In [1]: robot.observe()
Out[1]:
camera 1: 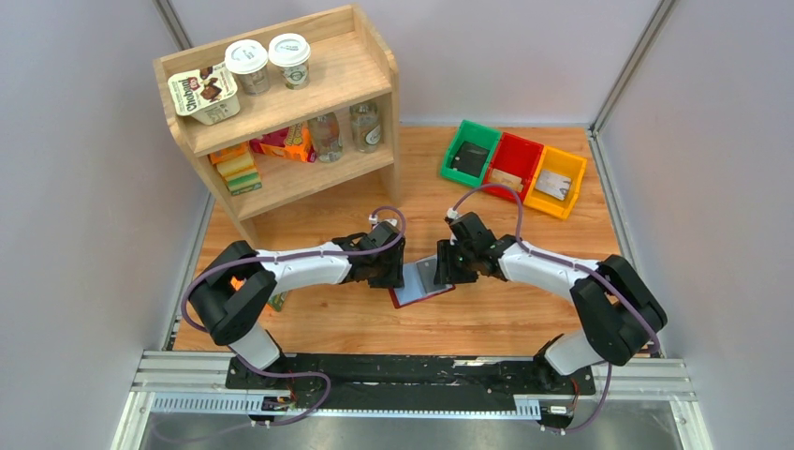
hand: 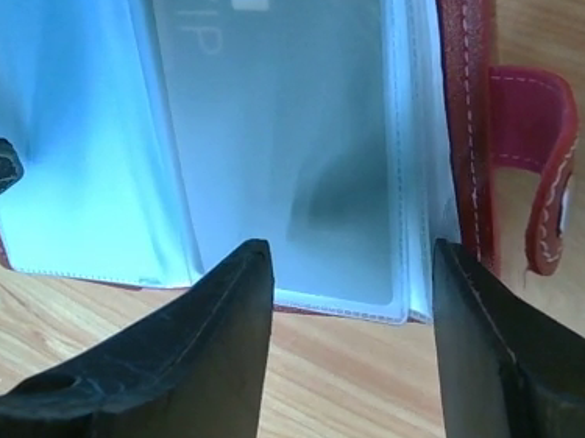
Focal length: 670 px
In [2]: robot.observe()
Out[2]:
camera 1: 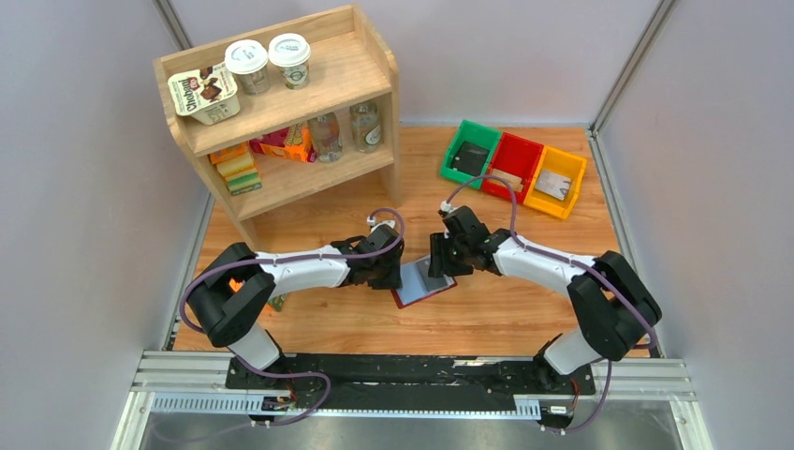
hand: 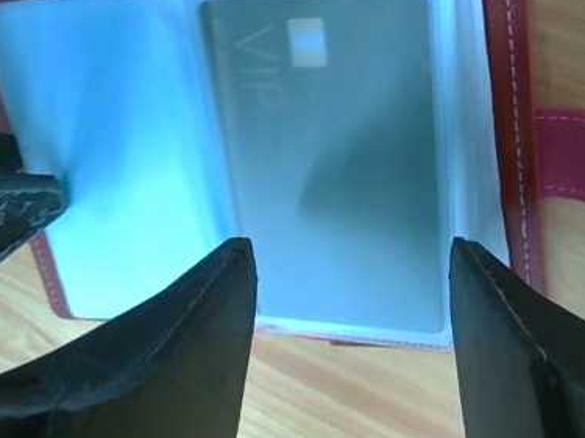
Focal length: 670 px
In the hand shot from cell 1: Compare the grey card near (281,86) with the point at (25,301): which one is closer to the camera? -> The grey card near (281,86) is the nearer one.
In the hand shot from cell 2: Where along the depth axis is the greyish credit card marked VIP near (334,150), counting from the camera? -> Around 15.7 cm.
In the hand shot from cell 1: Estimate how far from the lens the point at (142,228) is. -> 17.8 cm or so.
